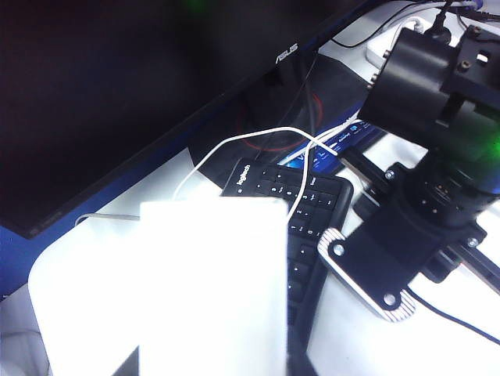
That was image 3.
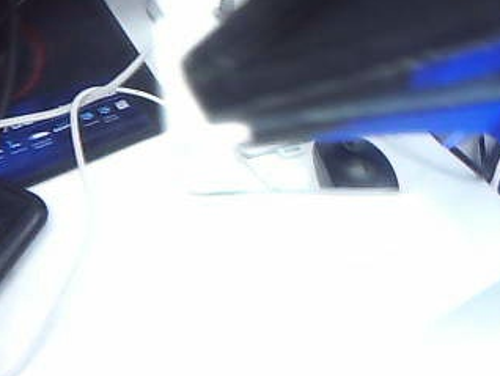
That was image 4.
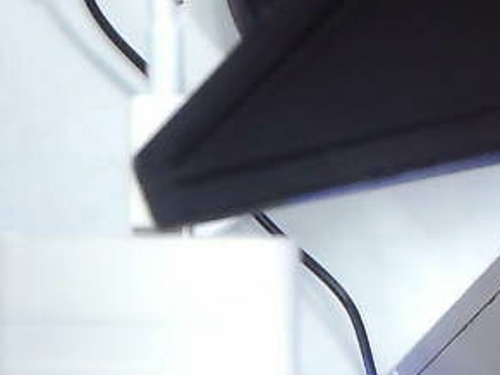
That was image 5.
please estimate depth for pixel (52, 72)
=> 48.1 centimetres
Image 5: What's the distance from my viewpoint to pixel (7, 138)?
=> 45.3 centimetres
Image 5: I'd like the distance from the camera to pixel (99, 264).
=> 8.6 centimetres
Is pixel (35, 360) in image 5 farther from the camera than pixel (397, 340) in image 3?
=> no
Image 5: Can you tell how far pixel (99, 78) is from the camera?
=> 48.9 centimetres
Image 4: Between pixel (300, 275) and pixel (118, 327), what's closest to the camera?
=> pixel (300, 275)
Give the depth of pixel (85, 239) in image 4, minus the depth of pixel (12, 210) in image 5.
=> 6.9 centimetres
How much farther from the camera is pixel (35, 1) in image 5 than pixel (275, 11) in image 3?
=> 17.2 centimetres
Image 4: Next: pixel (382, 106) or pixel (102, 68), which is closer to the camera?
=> pixel (382, 106)
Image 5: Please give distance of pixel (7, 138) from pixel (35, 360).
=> 38.9 centimetres
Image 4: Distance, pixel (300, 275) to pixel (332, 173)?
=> 47.2 centimetres
